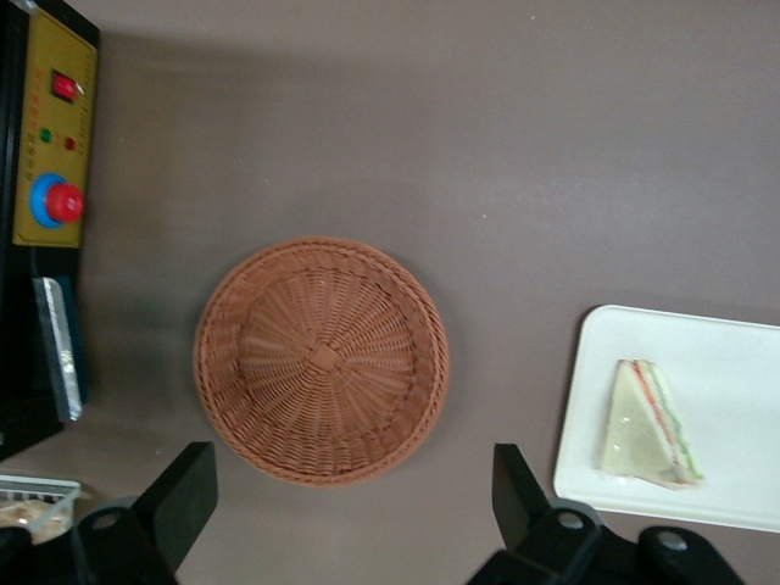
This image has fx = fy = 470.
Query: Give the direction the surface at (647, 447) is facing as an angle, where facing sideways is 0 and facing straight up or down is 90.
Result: approximately 0 deg
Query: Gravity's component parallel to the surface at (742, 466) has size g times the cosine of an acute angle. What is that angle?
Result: approximately 90 deg
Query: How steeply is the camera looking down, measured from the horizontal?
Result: approximately 84 deg
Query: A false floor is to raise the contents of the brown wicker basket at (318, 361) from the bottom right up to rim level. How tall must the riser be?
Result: approximately 1.7in
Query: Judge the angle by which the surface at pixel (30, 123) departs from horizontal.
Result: approximately 86 deg
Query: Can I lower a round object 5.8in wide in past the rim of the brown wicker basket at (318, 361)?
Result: yep
